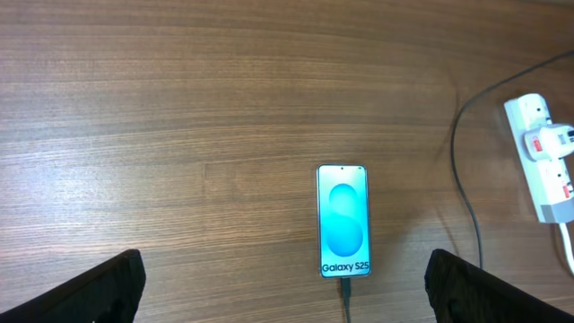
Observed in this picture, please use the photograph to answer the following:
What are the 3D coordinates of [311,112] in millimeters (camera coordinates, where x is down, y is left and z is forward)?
(-70, -34, 409)

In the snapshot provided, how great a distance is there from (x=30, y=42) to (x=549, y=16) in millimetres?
833

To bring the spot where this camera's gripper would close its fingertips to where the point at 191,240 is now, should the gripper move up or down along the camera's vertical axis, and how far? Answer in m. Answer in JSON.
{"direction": "down", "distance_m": 0.061}

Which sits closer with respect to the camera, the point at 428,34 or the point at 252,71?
the point at 252,71

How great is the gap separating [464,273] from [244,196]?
0.312 m

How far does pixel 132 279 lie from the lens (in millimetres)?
87

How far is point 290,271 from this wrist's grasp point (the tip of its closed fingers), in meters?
0.294

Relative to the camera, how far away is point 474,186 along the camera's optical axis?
44.8 cm

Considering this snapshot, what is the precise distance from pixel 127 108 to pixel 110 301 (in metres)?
0.335

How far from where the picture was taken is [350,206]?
39.0 cm

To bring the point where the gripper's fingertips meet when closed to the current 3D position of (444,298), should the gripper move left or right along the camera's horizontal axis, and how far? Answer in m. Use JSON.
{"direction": "right", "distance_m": 0.048}

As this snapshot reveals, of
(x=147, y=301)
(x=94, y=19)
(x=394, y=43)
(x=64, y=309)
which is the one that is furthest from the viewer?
(x=394, y=43)

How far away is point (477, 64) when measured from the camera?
48.6 cm

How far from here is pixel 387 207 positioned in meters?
0.411

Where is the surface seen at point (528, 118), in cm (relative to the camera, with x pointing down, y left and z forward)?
(-6.9, -38.2, 45.6)

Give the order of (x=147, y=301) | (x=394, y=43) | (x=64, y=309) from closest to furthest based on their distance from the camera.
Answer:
(x=64, y=309)
(x=147, y=301)
(x=394, y=43)

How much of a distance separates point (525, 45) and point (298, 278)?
566 millimetres

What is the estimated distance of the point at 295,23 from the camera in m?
0.424

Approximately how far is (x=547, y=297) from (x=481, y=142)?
258 mm

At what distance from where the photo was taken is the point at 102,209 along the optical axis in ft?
1.100

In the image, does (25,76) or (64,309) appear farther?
(25,76)

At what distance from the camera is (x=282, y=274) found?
0.367 m

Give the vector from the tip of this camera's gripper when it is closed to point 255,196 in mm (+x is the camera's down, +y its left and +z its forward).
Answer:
(10, 41, 279)

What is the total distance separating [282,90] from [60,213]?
0.305 meters

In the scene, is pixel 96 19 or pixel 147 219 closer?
pixel 147 219

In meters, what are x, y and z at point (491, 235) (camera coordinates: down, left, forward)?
(0.112, -0.311, 0.440)

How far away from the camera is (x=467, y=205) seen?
0.440 metres
